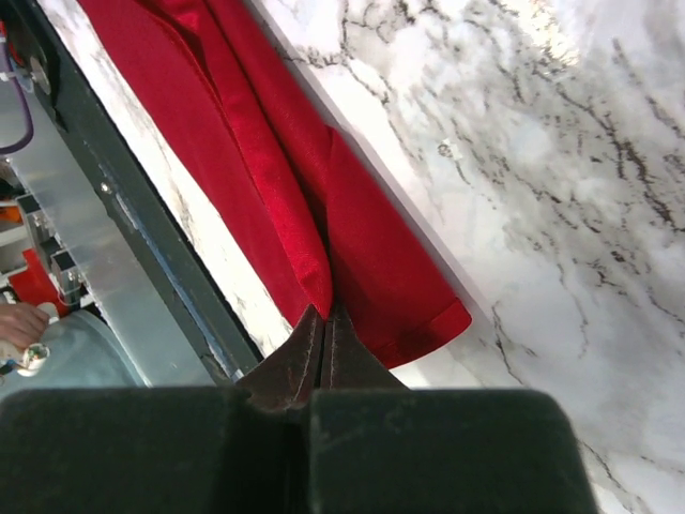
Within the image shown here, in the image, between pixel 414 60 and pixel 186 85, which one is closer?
pixel 414 60

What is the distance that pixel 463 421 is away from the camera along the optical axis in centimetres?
3.2

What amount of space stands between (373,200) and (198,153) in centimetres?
10.1

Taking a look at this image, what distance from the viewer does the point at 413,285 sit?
13.8cm

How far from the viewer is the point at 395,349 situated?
0.499ft

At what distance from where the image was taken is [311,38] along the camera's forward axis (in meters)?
0.134

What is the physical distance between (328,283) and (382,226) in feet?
0.087

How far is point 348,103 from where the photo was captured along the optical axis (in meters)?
0.136

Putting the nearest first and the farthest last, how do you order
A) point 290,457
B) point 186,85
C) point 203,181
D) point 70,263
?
point 290,457 → point 186,85 → point 203,181 → point 70,263

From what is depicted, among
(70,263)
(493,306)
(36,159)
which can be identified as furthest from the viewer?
(70,263)

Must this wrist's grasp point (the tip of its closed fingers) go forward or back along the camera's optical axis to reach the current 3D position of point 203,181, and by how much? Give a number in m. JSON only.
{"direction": "forward", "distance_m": 0.054}

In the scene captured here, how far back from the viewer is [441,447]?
1.22 inches

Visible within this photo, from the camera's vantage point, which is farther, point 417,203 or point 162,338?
point 162,338

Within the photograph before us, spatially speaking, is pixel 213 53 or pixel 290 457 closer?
pixel 290 457

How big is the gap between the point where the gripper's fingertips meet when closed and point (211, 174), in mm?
94

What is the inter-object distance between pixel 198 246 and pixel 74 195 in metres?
0.310

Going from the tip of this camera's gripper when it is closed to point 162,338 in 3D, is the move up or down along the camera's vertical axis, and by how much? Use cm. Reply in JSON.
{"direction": "down", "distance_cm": 7.4}

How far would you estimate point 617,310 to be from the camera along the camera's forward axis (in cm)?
10.4

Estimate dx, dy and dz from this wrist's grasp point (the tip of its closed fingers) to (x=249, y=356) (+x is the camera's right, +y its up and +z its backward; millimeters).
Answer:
(-66, -53, -168)

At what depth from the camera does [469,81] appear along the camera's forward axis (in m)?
0.105

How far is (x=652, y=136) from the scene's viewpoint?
84mm

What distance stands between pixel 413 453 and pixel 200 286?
31.9cm

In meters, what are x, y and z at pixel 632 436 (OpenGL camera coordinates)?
(0.080, -0.050, -0.116)

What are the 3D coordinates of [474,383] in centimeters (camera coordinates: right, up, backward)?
(4.7, -4.5, -15.3)

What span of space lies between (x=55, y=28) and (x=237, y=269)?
226mm

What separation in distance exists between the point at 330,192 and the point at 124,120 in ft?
0.703

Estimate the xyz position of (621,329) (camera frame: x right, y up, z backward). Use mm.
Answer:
(70, -18, -105)
